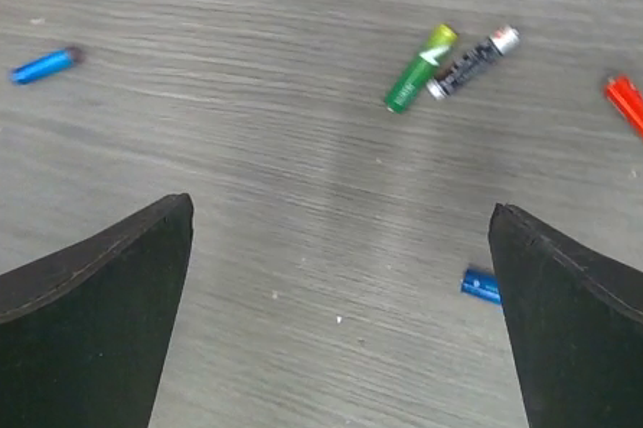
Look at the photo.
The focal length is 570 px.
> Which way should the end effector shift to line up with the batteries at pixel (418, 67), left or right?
right
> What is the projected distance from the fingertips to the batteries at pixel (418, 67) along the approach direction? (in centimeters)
10.2 cm
